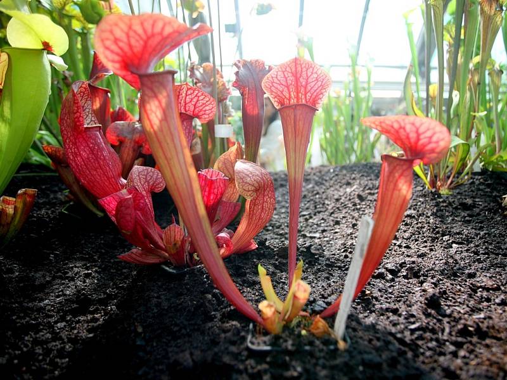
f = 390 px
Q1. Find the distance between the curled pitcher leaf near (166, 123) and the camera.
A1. It's 33.1 centimeters away.

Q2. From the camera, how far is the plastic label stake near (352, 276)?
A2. About 31.3 centimeters.

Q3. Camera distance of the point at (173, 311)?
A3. Close to 40.6 centimeters.

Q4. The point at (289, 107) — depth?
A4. Its depth is about 40.6 centimeters.

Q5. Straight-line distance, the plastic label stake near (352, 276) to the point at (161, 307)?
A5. About 21.0 centimeters, straight-line.

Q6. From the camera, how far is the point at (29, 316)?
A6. Approximately 40.4 centimeters.

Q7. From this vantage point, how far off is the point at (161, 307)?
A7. 41.2 centimeters.

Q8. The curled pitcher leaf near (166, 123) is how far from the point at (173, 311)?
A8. About 19.8 centimeters, straight-line.

